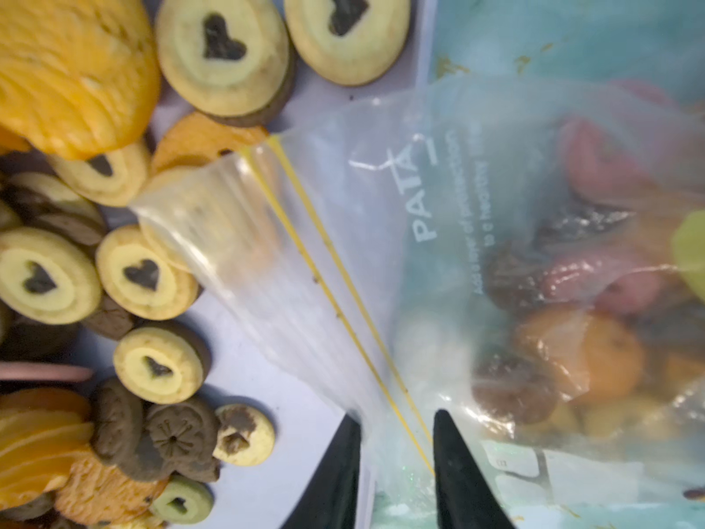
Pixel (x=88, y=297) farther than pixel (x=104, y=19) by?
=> 3.7 centimeters
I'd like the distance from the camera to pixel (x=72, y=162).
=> 9.6 centimeters
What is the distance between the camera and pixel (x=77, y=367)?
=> 12.1 centimeters
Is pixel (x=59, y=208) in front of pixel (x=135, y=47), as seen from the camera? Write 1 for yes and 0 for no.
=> 0
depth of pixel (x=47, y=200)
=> 10.1 centimeters
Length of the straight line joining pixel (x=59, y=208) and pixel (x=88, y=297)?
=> 2.7 centimeters
